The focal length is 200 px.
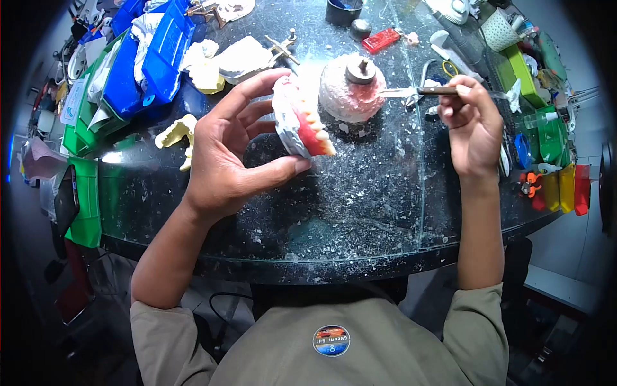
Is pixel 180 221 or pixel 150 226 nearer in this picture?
pixel 180 221

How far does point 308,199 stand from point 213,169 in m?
0.117

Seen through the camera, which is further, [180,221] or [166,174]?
[166,174]

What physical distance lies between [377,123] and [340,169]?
7.7 cm

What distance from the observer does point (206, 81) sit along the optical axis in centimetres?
19.4

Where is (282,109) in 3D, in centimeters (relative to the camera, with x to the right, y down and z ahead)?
(-2.2, -5.5, 13.0)

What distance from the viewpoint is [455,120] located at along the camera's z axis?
7.35 inches

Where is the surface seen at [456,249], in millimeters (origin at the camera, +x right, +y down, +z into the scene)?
(225, 96, 240)

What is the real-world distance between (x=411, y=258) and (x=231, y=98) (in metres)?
0.278

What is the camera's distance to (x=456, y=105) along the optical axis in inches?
6.98

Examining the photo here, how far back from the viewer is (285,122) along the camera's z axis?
0.428 feet

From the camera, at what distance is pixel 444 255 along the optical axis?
23.9 centimetres

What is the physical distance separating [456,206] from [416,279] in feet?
3.315

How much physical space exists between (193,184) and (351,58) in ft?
0.622

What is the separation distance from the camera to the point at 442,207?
9.32 inches

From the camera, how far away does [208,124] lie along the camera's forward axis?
12.7 centimetres

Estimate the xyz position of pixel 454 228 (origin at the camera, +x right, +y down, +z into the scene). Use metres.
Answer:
(0.210, 0.060, 0.238)

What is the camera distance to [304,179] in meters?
0.223

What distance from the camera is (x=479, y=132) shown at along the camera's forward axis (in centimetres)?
13.5

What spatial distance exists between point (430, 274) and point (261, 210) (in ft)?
3.996
